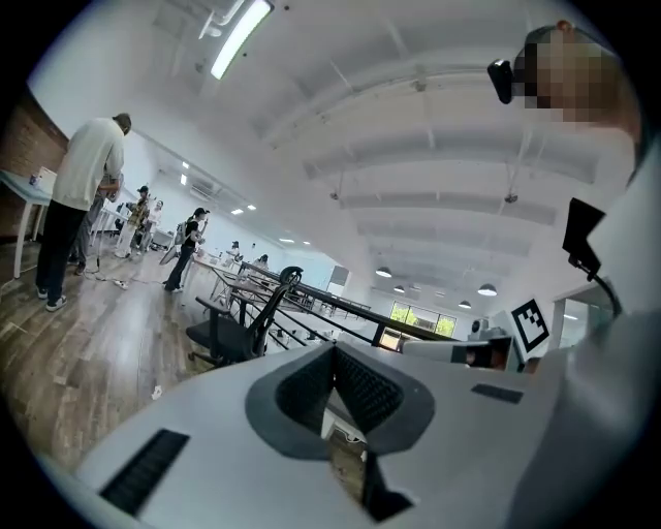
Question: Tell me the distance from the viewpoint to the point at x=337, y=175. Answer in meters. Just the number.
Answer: 3.46

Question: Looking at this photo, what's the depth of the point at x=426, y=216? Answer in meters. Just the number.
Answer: 3.83

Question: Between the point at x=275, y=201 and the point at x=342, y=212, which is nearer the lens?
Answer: point at x=275, y=201

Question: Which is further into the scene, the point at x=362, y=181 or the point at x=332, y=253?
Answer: point at x=332, y=253

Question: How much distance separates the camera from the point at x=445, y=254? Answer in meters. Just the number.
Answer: 4.69

